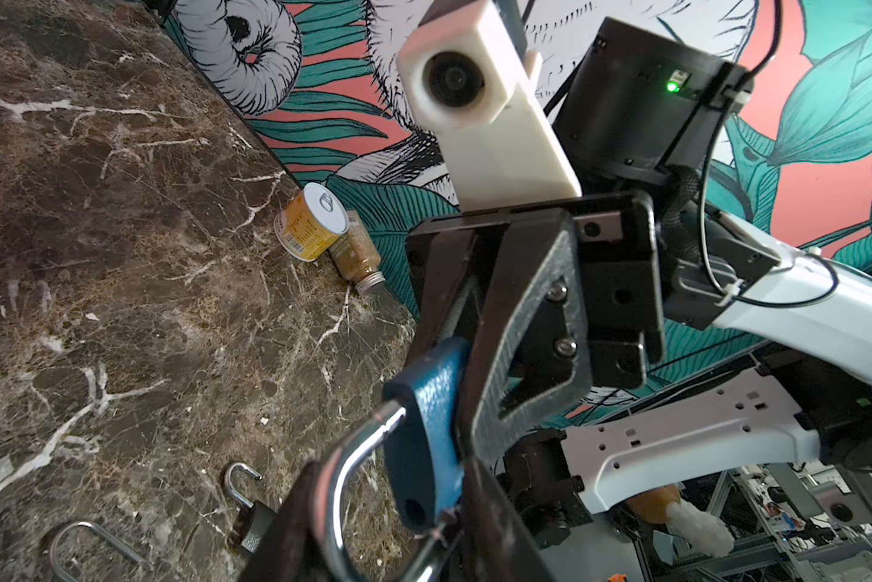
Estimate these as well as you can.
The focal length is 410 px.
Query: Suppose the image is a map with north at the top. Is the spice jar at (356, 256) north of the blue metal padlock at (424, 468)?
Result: yes
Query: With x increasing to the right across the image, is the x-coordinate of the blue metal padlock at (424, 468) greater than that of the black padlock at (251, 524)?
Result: yes
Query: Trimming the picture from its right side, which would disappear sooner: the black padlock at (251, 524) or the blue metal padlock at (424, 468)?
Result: the blue metal padlock
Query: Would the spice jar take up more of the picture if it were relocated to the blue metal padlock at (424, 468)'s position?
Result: yes
